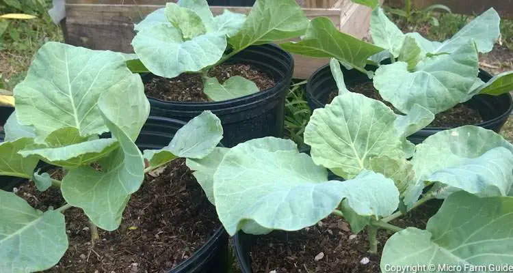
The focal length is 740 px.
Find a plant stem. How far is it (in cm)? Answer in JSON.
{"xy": [413, 207], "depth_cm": 91.0}
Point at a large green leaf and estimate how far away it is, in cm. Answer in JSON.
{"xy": [290, 190], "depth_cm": 84.5}
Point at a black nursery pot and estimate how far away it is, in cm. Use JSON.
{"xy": [246, 107], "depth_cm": 123.6}
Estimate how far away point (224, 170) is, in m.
0.889
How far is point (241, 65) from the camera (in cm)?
143.1
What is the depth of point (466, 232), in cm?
86.5
